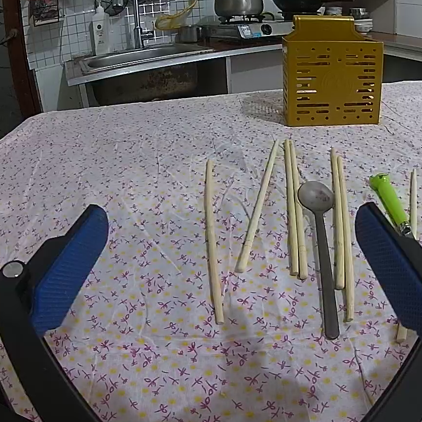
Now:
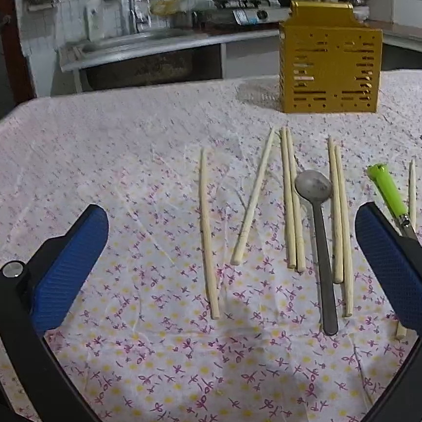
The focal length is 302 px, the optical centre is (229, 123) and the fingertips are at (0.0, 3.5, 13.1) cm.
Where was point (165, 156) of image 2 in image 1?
[171, 169]
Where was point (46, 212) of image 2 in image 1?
[56, 222]
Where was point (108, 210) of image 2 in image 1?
[114, 219]
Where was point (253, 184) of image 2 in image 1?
[256, 195]
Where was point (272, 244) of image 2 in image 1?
[276, 253]
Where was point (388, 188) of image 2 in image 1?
[390, 197]
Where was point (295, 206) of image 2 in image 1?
[298, 216]
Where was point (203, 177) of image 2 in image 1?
[208, 188]
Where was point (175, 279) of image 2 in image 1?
[180, 286]
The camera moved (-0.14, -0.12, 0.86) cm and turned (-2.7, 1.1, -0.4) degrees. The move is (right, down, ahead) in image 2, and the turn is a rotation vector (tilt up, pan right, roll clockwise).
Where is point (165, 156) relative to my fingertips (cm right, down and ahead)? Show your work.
Same point in image 1: (171, 169)
Lens distortion: small
Corrected for the turn = (171, 169) rotated by (2.7, -1.1, 0.4) degrees = (165, 154)
Shift in y = 154 - 156 = -2 px, too small to triangulate
Estimated depth: about 34.1 cm
Right of the camera: about -7.4 cm
Down from the camera: about 3.9 cm
Offset = (right, down, depth) - fingertips = (-7.4, 3.9, 34.1) - (0.0, 3.5, 13.1) = (-7.4, 0.4, 21.0) cm
Between the fingers? no
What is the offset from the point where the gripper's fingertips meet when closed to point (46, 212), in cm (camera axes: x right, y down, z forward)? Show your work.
Same point in image 1: (56, 222)
Lens distortion: too large to triangulate
Estimated depth: about 24.4 cm
Right of the camera: about -17.7 cm
Down from the camera: about 8.7 cm
Offset = (right, down, depth) - fingertips = (-17.7, 8.7, 24.4) - (0.0, 3.5, 13.1) = (-17.7, 5.2, 11.3) cm
Between the fingers? no
